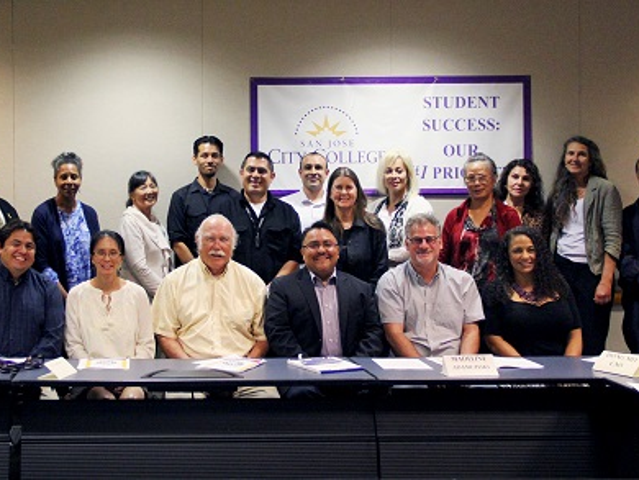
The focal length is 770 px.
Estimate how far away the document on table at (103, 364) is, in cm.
282.2
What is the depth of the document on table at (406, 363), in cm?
285.5
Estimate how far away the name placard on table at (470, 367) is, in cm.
264.8
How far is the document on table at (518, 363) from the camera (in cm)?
283.3
